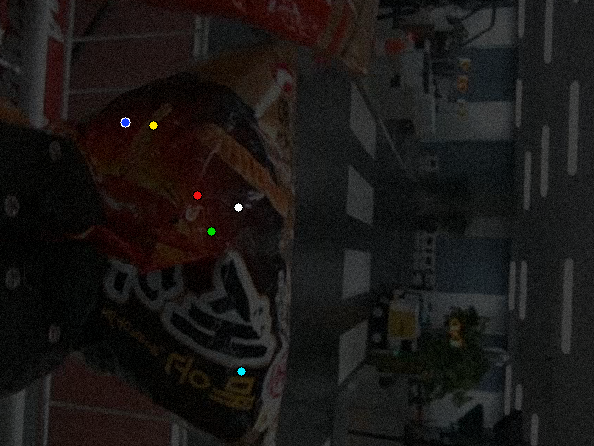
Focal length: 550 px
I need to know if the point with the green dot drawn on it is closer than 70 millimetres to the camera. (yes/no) No
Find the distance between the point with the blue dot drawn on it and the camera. 172 millimetres
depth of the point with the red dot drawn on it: 166 millimetres
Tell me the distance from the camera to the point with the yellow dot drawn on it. 170 millimetres
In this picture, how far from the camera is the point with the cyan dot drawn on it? 177 millimetres
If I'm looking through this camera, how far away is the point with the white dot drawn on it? 172 millimetres
